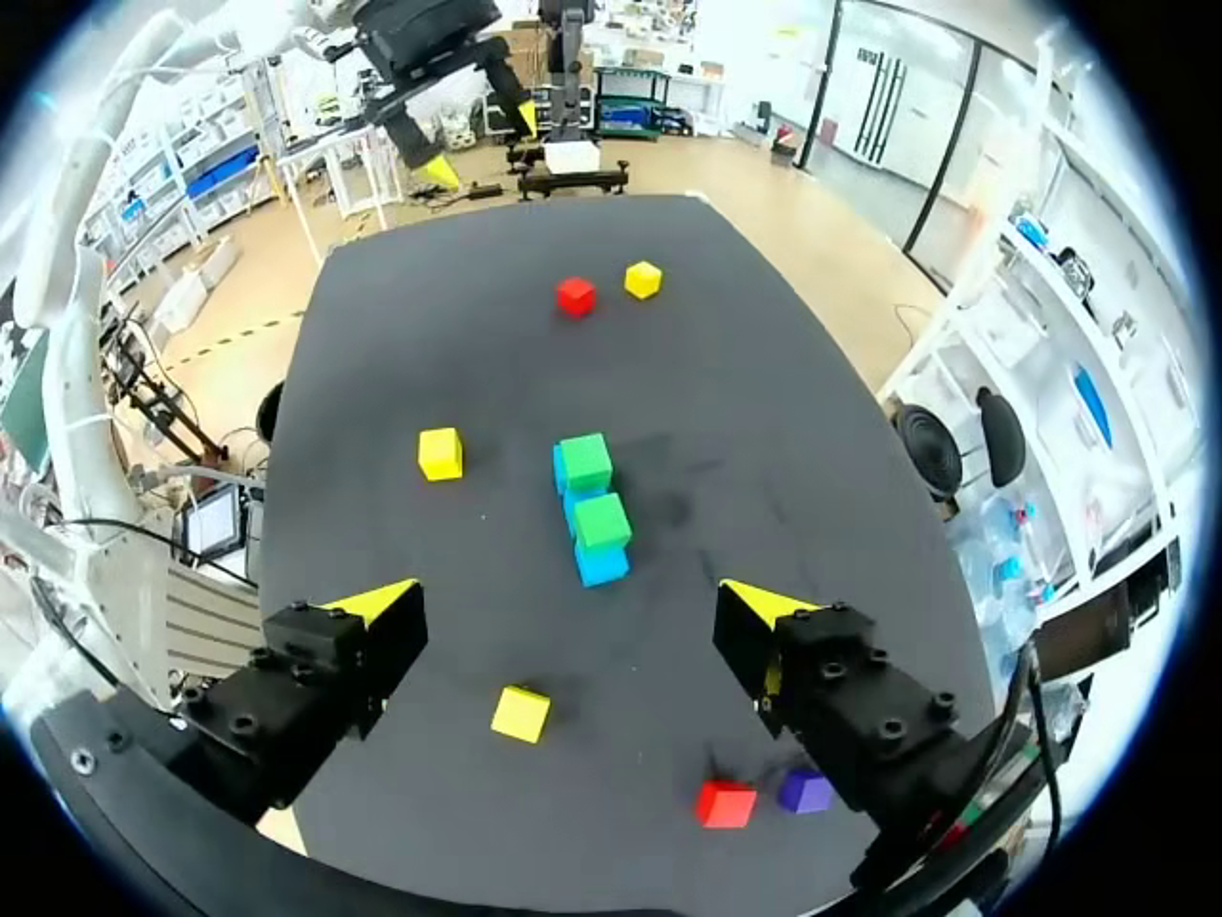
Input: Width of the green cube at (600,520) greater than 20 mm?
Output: yes
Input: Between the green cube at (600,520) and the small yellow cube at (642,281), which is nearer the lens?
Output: the green cube
